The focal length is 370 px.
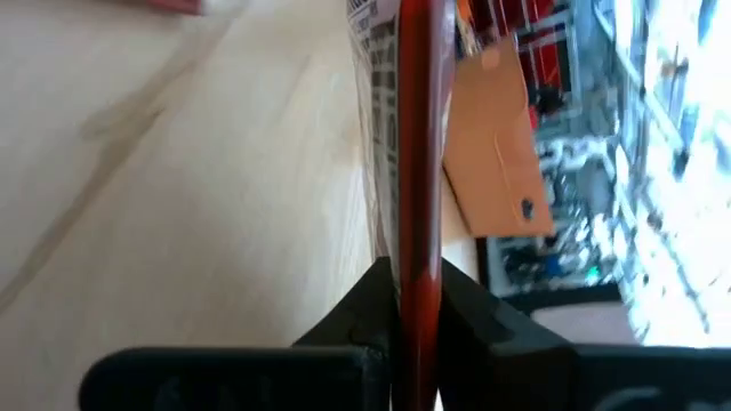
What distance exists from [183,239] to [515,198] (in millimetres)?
590

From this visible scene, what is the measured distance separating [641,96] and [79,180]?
4.898 metres

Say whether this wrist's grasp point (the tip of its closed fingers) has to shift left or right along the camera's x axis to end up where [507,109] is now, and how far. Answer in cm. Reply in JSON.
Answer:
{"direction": "right", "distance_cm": 14.5}

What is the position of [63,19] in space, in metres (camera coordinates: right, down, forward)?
(-0.085, -0.052, 0.102)

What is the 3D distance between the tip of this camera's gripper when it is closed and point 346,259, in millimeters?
112

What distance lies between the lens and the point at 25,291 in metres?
0.083

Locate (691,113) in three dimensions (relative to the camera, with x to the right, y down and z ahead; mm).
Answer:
(3158, -913, 3563)

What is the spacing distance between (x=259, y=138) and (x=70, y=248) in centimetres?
9.0

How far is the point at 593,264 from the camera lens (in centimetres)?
440.6

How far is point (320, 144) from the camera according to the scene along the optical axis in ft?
0.714

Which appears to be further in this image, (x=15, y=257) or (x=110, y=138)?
(x=110, y=138)

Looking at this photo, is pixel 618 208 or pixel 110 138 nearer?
pixel 110 138

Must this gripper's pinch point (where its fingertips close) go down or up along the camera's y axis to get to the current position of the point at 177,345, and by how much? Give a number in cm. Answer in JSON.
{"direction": "down", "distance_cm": 2.4}

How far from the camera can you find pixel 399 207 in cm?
6.7

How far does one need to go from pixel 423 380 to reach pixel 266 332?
92 mm

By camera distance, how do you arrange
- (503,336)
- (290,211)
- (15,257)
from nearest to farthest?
(503,336), (15,257), (290,211)

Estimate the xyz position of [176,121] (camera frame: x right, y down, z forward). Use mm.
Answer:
(-67, -30, 129)

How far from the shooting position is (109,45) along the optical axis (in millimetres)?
112

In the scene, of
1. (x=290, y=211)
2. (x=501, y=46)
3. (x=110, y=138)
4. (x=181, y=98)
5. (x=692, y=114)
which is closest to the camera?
(x=110, y=138)

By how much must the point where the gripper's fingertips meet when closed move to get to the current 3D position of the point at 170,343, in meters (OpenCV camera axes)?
(-0.070, 0.023, 0.002)

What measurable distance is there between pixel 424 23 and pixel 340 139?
0.187 metres

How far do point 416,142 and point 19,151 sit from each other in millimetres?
94

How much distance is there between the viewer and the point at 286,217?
17.5cm

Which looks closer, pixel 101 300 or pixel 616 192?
pixel 101 300

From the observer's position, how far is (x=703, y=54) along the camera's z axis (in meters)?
3.423

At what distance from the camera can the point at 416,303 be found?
2.71 inches

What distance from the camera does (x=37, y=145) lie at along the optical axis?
0.296 feet
